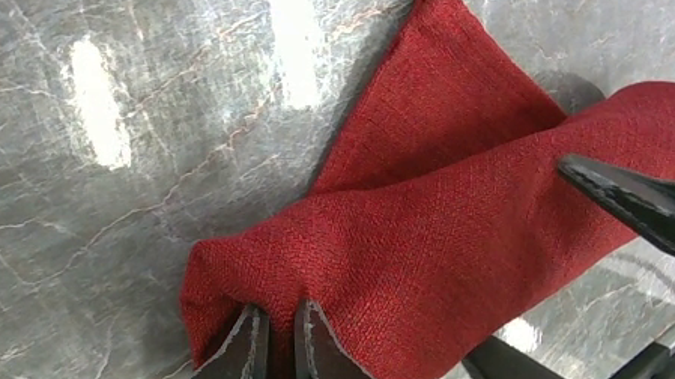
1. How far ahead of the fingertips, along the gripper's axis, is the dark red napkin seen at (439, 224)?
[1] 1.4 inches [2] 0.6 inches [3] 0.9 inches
[1]
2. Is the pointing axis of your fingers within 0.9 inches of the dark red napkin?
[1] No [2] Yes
[1]
